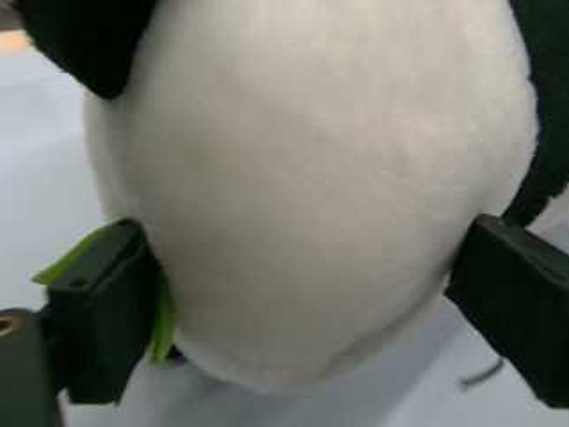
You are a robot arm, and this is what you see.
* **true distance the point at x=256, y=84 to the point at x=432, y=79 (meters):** 0.038
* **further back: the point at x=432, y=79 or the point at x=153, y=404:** point at x=153, y=404
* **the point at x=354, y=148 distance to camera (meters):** 0.081
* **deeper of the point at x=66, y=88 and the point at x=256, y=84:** point at x=66, y=88
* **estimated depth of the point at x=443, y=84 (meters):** 0.085
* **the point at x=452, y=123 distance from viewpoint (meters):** 0.087
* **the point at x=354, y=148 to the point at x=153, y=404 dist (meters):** 0.110
